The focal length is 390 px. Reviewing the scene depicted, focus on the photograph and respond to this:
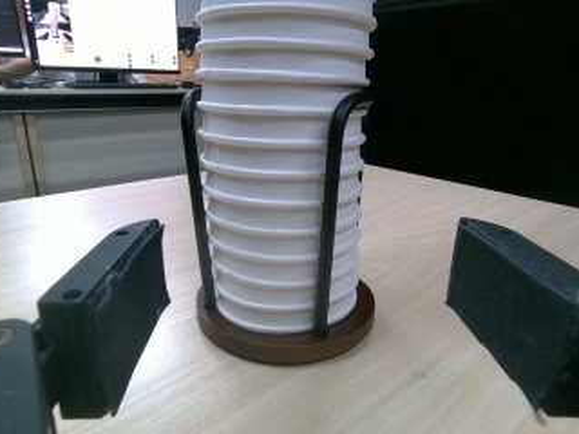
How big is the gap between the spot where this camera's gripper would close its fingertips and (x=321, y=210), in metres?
0.07

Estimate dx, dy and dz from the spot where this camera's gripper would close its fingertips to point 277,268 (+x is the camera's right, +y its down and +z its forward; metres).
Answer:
(-0.010, 0.017, 0.076)

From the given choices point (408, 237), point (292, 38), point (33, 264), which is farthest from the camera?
point (408, 237)

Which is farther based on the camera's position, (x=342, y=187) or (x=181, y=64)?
(x=181, y=64)

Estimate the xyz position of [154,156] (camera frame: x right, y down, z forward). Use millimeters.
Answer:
(-531, -238, 1519)

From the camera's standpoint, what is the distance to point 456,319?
242 mm

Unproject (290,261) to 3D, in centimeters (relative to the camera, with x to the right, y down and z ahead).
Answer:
(0.0, 2.1, 18.7)

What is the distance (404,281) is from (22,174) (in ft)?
4.46

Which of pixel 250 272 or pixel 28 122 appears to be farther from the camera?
pixel 28 122

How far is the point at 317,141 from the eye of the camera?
0.567ft

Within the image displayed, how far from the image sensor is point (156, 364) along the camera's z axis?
19.4 centimetres

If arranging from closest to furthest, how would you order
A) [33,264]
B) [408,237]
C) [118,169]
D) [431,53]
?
[33,264], [408,237], [431,53], [118,169]

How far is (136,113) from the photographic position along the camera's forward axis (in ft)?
4.68

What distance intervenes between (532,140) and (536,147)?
1.6 centimetres

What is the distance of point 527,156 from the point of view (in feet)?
2.54

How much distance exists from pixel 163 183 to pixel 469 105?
66.3 cm

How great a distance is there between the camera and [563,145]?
28.68 inches

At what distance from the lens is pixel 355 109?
0.590 feet

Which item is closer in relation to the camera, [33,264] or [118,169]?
[33,264]

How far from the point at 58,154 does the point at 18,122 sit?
0.499 feet

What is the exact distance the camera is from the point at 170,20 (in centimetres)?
166.3

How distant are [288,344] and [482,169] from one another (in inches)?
30.81

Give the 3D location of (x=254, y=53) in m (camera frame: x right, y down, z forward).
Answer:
(-0.015, -0.068, 0.163)

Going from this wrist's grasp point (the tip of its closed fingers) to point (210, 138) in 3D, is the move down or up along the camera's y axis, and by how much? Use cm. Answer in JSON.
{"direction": "up", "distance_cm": 4.5}

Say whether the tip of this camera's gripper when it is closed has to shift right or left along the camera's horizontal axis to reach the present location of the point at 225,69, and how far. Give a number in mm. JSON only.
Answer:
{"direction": "left", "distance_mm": 32}

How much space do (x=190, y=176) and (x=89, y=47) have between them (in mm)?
1631

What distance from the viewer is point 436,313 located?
0.25 metres
